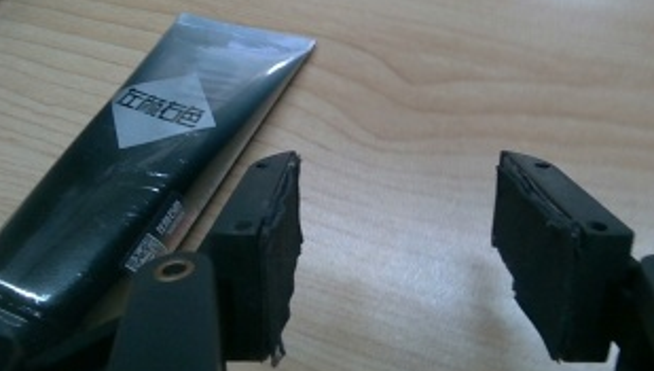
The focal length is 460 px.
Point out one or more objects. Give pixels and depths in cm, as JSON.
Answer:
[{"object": "tube", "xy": [155, 151], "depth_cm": 14.2}]

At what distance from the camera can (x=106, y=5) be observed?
0.700 ft

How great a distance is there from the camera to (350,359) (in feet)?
0.424

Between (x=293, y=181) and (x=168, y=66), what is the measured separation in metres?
0.098

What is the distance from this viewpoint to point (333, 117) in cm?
16.4

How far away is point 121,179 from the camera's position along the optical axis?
5.42 inches

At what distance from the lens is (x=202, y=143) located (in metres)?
0.146

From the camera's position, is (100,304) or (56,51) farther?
(56,51)

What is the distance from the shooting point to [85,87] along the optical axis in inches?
7.58

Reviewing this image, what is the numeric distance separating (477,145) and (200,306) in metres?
0.112

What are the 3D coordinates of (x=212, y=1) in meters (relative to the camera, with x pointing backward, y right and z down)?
(-0.202, -0.050, -0.081)

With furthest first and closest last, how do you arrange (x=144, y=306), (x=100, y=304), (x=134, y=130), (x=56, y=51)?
(x=56, y=51), (x=134, y=130), (x=100, y=304), (x=144, y=306)

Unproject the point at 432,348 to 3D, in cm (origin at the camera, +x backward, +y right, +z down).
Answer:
(-12.6, 2.9, 4.4)

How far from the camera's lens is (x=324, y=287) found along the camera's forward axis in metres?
0.139

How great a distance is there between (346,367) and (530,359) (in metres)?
0.049

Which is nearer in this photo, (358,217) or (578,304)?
(578,304)

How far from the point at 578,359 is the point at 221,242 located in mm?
61

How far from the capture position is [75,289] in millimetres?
123
